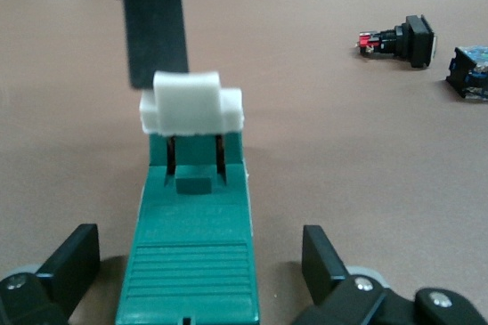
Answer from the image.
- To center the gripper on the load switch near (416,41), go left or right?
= right
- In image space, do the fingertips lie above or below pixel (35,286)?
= above
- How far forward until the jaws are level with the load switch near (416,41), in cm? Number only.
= 14.0
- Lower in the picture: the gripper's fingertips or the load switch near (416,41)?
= the gripper's fingertips
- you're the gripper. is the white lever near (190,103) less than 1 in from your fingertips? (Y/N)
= N
